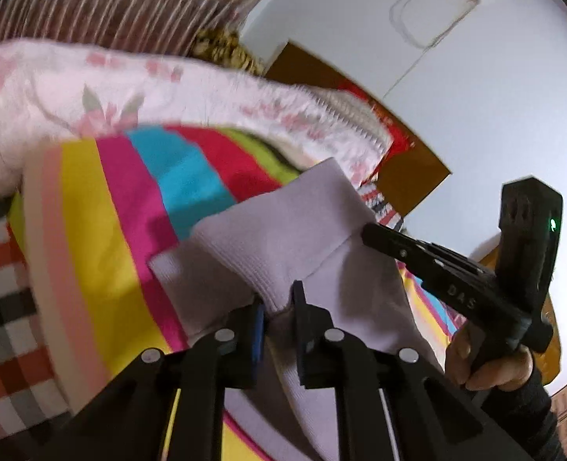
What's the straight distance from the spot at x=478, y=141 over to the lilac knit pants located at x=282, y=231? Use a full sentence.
Going straight from the spot at x=478, y=141 to the lilac knit pants located at x=282, y=231 covers 161.6 cm.

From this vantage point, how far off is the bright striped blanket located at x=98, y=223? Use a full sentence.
The range from the camera to the bright striped blanket located at x=98, y=223 is 14.3 cm.

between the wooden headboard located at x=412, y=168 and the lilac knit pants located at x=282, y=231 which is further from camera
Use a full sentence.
Of the wooden headboard located at x=412, y=168 and the lilac knit pants located at x=282, y=231, the one with the larger depth is the wooden headboard.

